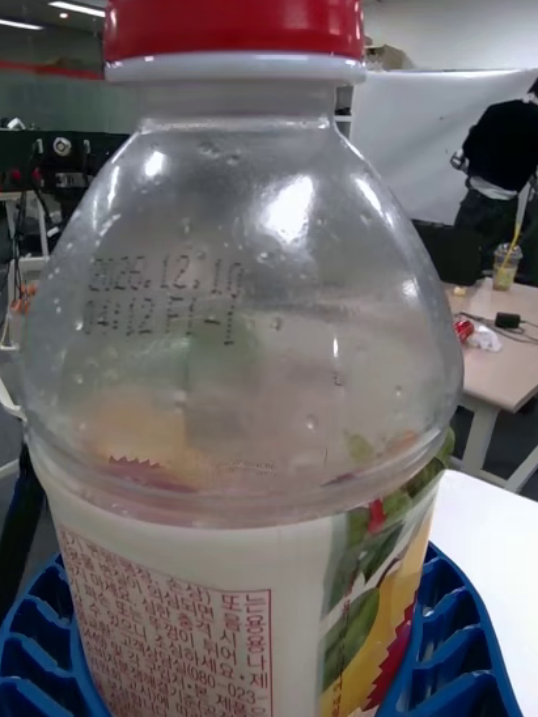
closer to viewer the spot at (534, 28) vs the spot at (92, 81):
spot at (534, 28)
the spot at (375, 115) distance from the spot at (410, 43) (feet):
4
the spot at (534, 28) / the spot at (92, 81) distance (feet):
18
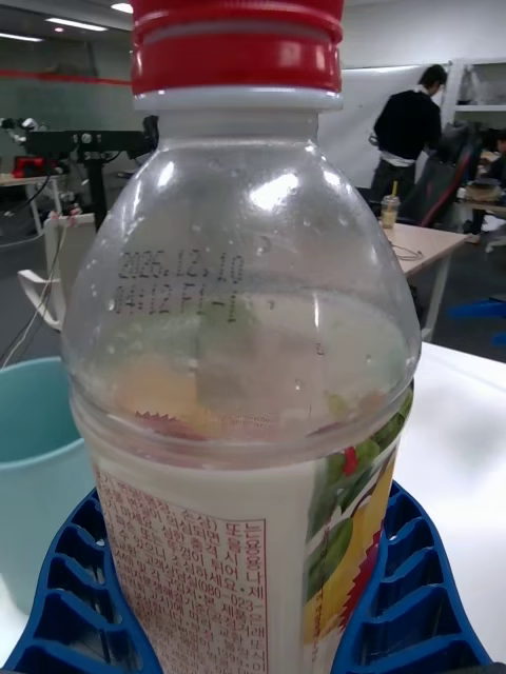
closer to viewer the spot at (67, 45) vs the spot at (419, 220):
spot at (419, 220)
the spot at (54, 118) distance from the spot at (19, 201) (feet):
5
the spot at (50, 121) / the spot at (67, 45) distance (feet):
4
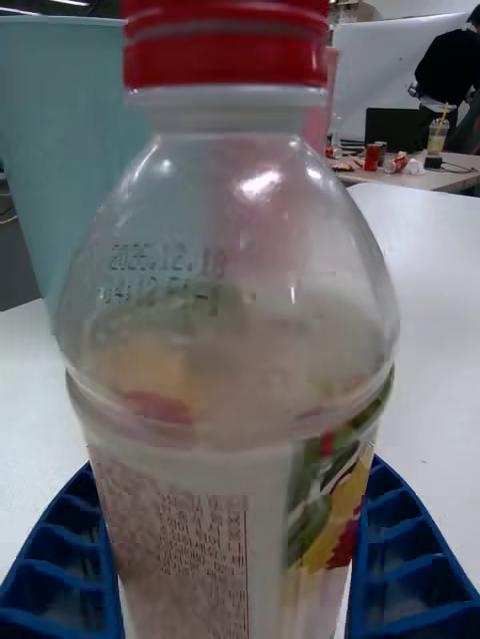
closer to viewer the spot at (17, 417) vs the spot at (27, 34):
spot at (27, 34)
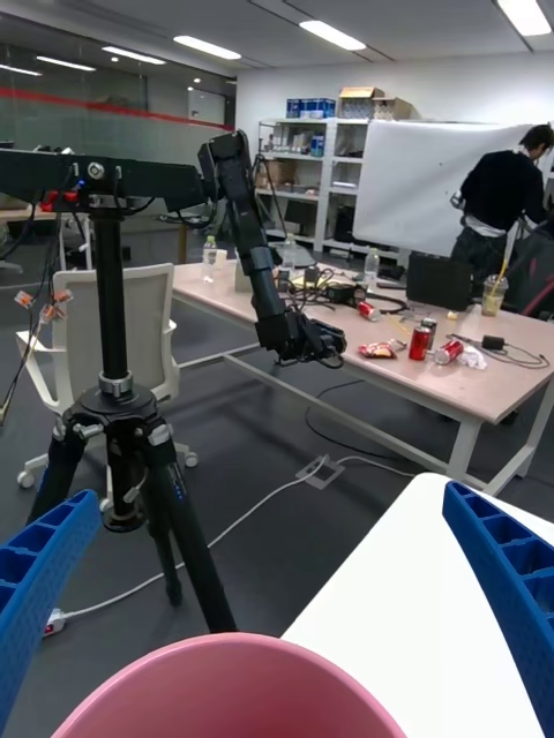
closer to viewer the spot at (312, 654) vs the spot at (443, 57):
spot at (312, 654)
